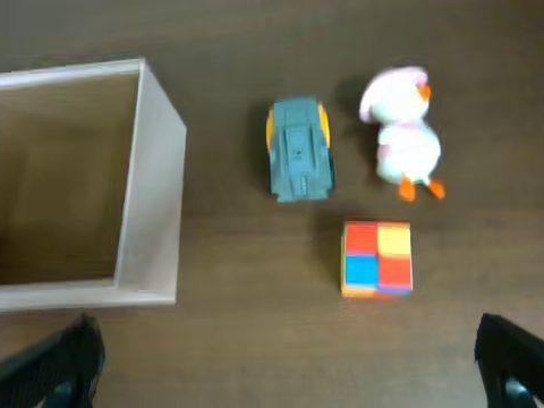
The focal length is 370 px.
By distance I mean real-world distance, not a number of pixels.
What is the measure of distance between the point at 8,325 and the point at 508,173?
492 mm

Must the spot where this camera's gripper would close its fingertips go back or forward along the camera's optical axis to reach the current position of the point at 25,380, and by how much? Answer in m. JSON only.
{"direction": "back", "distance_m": 0.025}

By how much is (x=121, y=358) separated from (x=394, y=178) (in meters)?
0.29

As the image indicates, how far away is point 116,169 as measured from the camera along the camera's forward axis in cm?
38.9

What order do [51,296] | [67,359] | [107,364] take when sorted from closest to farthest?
[67,359] < [51,296] < [107,364]

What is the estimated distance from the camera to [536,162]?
0.34m

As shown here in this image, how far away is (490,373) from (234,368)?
260 millimetres

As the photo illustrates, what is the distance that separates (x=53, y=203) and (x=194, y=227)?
15.5 centimetres

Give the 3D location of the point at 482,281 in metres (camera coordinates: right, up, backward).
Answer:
(0.181, -0.067, -0.311)

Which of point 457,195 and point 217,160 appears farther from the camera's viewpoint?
point 217,160

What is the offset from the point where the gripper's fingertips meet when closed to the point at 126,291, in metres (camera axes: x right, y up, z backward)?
(-0.107, -0.029, -0.172)

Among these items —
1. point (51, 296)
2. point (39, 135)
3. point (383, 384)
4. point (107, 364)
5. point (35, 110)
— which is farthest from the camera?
point (39, 135)

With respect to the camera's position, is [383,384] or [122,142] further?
[122,142]

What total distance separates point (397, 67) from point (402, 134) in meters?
0.12

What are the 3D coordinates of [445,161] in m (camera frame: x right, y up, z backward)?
(0.169, 0.041, -0.352)

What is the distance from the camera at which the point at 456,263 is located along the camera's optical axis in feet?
1.04

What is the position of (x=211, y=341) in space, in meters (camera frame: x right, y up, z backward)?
(-0.053, -0.120, -0.321)

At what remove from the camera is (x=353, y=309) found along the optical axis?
31.6 cm

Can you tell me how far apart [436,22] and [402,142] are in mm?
195

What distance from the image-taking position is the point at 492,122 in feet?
1.18

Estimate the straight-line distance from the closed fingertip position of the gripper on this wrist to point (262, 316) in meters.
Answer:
0.24

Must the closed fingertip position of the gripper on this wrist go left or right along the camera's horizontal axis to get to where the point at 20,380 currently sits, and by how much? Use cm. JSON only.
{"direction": "left", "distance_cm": 4.8}

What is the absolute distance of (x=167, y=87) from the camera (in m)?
0.42

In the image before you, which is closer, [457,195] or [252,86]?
[457,195]

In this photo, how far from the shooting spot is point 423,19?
0.41 meters

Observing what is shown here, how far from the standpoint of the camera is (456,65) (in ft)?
1.27

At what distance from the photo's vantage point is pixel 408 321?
0.31 m
